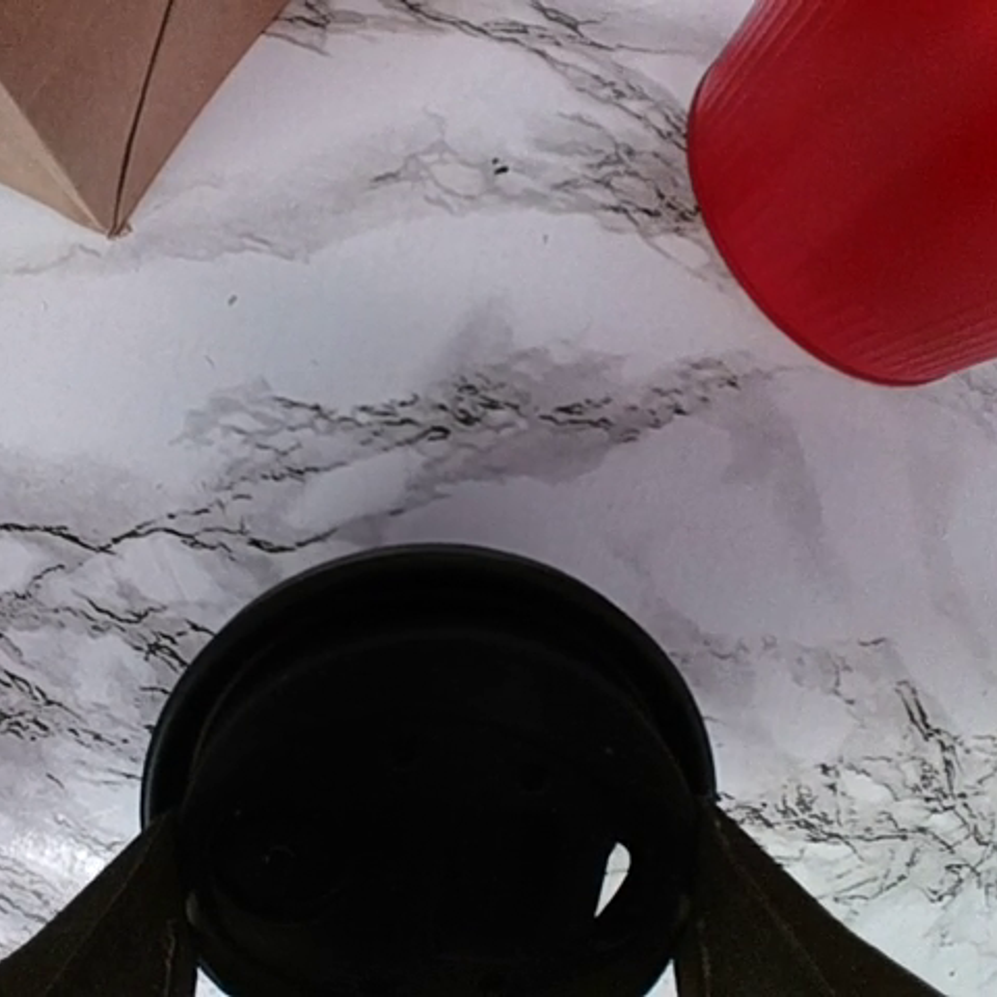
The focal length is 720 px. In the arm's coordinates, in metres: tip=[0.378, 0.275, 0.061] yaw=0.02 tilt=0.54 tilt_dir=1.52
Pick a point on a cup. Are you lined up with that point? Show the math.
Cup: pixel (898, 160)
Spot straight below the gripper: (434, 855)
Error right in the picture ≈ 0.078 m
Error up in the picture ≈ 0.106 m
Picture right, in the arm's axes = (cos(yaw), sin(yaw)) = (cos(0.02), sin(0.02)) = (1.000, 0.020)
Picture up, in the arm's axes = (-sin(yaw), cos(yaw)) = (-0.020, 1.000)
Move = error right × picture right + error up × picture up = 0.078 × (1.000, 0.020) + 0.106 × (-0.020, 1.000) = (0.076, 0.108) m
Target = tip + move = (0.378, 0.275) + (0.076, 0.108) = (0.454, 0.383) m
Length of the move = √(0.076² + 0.108²) = 0.132 m
Lined up (within 0.02 m)? 0.132 ≥ 0.02, so no
